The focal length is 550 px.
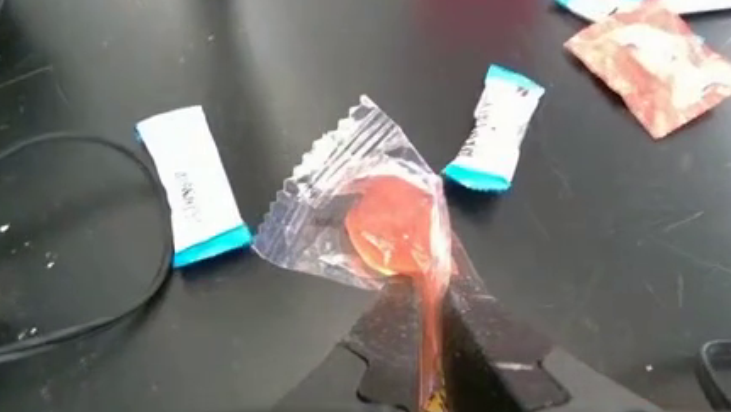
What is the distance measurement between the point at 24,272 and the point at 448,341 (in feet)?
0.701

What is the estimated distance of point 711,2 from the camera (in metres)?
0.371

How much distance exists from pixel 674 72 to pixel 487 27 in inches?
4.48

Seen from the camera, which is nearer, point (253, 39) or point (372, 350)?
point (372, 350)

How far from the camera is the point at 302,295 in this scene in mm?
242

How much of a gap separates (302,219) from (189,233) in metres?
0.141

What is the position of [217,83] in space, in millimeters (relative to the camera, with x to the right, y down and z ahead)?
(-79, -66, 299)

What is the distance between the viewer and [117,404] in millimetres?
213

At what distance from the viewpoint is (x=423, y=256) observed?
10.3 cm

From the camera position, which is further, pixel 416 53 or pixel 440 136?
pixel 416 53

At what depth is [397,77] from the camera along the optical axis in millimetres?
315

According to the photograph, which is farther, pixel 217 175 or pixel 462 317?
pixel 217 175

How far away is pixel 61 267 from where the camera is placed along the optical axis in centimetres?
23.9

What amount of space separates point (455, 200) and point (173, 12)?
7.78 inches

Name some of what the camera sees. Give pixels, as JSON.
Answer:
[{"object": "clear-wrapped orange candy", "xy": [387, 224]}]

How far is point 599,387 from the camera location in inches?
2.47

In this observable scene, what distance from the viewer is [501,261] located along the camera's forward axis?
0.260 m

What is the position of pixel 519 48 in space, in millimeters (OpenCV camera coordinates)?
(95, -97, 338)
